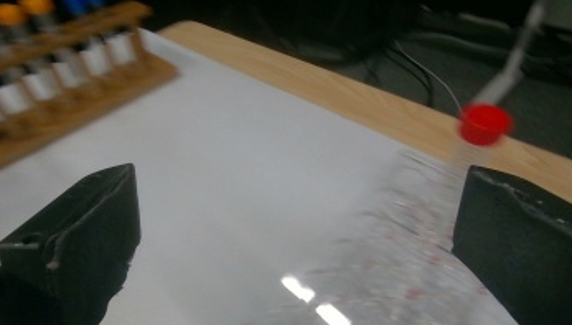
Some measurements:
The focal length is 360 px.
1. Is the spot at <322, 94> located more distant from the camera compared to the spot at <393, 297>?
Yes.
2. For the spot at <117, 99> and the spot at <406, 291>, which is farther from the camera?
The more distant is the spot at <117, 99>.
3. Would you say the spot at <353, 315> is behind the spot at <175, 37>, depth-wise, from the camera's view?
No.
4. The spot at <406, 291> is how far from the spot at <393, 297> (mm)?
Just about 11 millimetres.
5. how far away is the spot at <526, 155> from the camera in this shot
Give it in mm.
Maybe 367 millimetres.
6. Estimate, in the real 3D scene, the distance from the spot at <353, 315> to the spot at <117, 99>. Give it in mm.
Roughly 341 millimetres in a straight line.
